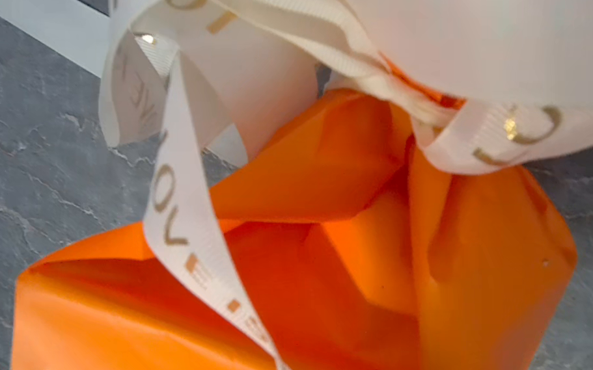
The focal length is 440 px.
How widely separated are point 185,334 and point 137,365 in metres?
0.017

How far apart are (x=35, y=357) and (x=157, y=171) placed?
2.75 inches

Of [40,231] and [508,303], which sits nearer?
[508,303]

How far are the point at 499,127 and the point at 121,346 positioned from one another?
100 millimetres

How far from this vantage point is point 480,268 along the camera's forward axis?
0.087 metres

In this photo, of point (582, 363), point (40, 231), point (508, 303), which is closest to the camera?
point (508, 303)

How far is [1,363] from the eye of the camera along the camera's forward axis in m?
0.292

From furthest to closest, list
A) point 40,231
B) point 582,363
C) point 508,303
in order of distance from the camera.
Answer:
point 40,231
point 582,363
point 508,303

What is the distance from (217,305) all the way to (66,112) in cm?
17.9

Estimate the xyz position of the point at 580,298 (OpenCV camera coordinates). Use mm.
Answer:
(94, 35, 136)

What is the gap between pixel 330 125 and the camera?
101mm

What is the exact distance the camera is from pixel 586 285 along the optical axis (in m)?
0.135

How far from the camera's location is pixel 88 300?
113mm

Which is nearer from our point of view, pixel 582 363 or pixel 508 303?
pixel 508 303

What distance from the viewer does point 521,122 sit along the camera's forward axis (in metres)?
0.073

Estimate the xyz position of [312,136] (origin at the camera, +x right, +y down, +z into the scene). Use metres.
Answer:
(0.004, -0.010, 0.099)

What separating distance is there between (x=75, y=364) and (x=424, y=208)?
9.8cm

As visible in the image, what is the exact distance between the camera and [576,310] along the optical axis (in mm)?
137

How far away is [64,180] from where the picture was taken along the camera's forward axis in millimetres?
236

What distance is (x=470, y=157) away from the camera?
0.275ft

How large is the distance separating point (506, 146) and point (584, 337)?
0.323ft

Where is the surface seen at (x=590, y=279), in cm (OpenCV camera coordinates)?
(9.6, 2.9, 13.5)
